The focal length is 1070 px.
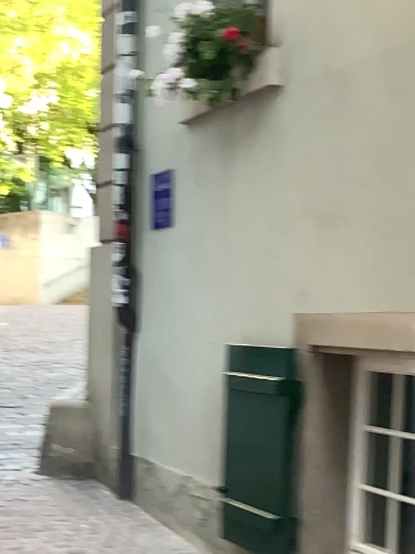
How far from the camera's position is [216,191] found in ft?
16.6

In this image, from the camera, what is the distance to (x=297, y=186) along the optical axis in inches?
170

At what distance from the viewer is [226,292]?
491cm

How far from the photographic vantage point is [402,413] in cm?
411

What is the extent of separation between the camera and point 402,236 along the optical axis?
3639 millimetres

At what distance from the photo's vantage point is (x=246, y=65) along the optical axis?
180 inches
